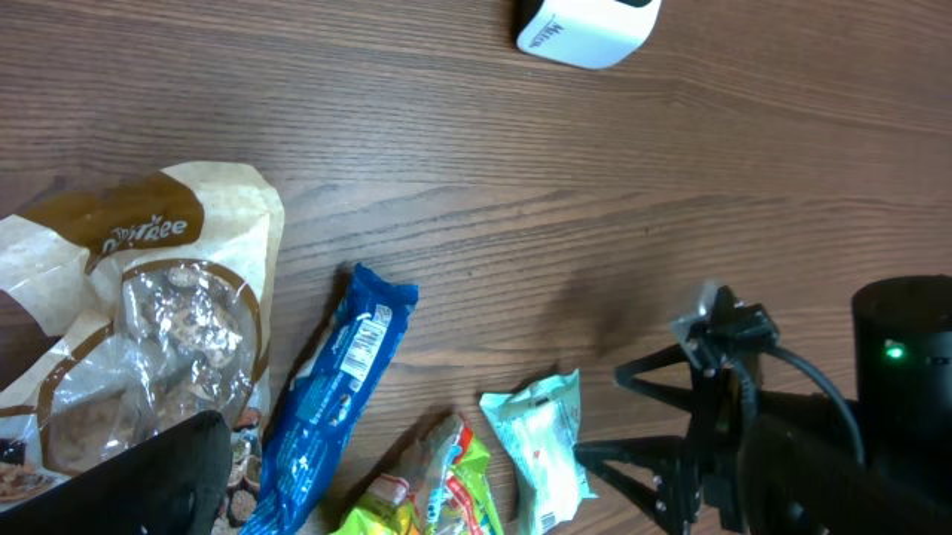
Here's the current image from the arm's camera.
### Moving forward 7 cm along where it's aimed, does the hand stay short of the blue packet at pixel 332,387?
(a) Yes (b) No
a

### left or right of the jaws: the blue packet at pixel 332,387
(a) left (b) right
a

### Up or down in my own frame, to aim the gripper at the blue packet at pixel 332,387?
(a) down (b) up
a

